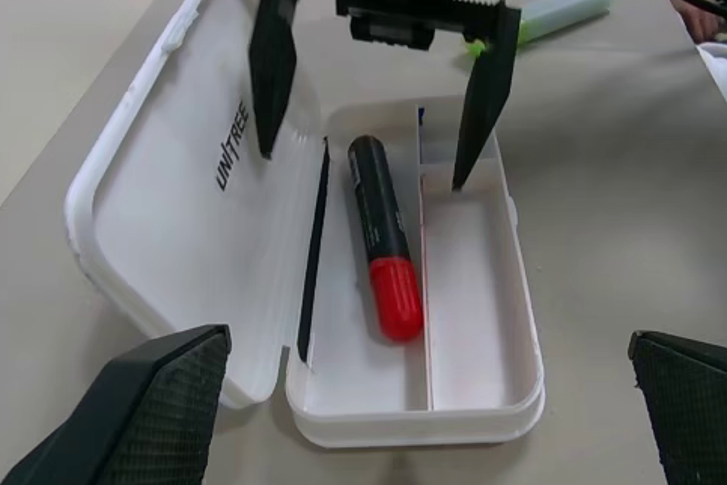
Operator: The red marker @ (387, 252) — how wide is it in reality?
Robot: Roughly 1.6 centimetres
